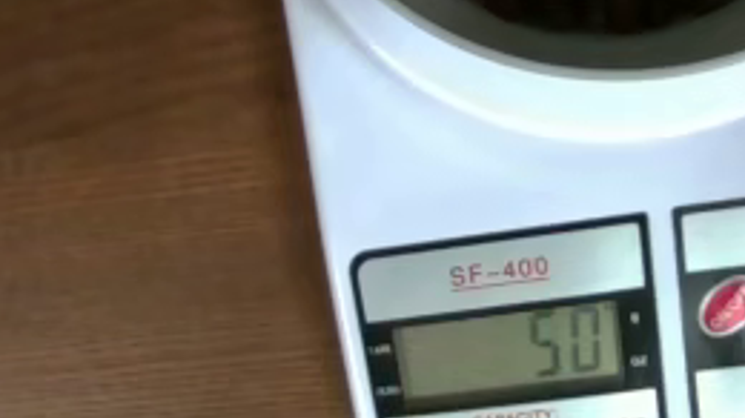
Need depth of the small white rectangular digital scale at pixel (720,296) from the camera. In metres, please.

Around 0.210 m.

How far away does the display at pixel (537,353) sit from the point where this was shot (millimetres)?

The camera is 218 mm from the display at pixel (537,353).

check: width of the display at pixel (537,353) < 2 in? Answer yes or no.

Yes

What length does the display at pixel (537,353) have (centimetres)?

Approximately 5.2 cm.

